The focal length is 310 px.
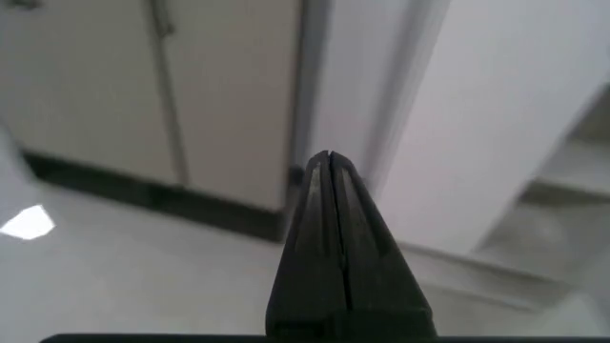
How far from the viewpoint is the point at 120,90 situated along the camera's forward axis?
24.67 inches

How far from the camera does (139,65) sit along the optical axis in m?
0.577

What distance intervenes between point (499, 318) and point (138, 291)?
0.864 meters

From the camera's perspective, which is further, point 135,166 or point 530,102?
point 135,166

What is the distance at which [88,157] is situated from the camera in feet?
2.612

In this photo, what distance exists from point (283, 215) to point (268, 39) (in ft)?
1.608

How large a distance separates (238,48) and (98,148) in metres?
0.490

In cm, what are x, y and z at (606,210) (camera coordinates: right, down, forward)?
(65.8, 7.5, 66.9)

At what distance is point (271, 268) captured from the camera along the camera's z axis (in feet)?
2.606

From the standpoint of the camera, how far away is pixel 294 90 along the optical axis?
55.4 centimetres

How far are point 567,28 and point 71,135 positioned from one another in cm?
98.2

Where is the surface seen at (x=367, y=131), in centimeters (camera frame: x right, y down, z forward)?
(18.6, -12.8, 91.1)

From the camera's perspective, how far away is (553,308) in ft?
2.488

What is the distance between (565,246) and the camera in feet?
2.334

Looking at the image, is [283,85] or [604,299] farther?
[604,299]

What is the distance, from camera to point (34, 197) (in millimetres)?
884

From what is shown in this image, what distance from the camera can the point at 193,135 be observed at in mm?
673

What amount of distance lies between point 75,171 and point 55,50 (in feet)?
1.412

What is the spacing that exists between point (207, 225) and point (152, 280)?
0.189 metres

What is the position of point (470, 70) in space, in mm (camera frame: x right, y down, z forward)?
(250, -158, 463)
